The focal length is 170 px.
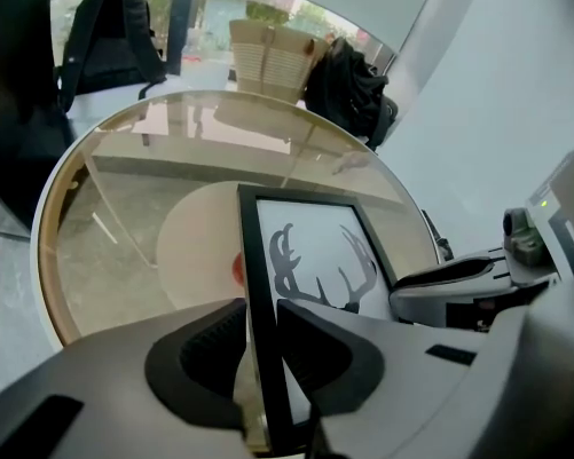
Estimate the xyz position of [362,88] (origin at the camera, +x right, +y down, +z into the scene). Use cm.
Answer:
(25.7, -43.8, 43.7)

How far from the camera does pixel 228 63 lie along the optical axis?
15.51 inches

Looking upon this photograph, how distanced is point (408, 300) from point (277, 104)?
478 mm

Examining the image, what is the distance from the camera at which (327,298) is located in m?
0.131

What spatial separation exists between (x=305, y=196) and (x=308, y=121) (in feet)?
1.262

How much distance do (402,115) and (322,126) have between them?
1.534 ft

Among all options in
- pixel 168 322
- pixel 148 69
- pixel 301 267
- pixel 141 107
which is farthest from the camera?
pixel 148 69

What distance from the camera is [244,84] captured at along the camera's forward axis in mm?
448

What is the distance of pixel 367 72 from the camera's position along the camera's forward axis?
0.411m

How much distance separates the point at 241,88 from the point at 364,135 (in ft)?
1.639

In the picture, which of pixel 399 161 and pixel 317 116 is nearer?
pixel 317 116

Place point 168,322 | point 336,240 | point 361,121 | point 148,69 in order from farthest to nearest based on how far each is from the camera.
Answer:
point 361,121
point 148,69
point 336,240
point 168,322

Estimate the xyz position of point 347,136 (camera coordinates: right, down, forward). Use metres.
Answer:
(0.170, -0.245, 0.423)

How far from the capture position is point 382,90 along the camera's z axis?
0.469 meters

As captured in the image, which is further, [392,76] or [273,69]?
[392,76]

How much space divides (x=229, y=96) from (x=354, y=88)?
39.1 centimetres

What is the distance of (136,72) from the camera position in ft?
0.914

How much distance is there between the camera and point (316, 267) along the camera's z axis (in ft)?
0.442

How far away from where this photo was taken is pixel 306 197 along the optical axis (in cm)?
15.1

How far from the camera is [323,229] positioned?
14.9 cm

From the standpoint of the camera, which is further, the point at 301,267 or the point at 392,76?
the point at 392,76

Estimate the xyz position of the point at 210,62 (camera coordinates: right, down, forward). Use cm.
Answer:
(-22.1, -52.2, 36.1)

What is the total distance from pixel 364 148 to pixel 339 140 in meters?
0.071
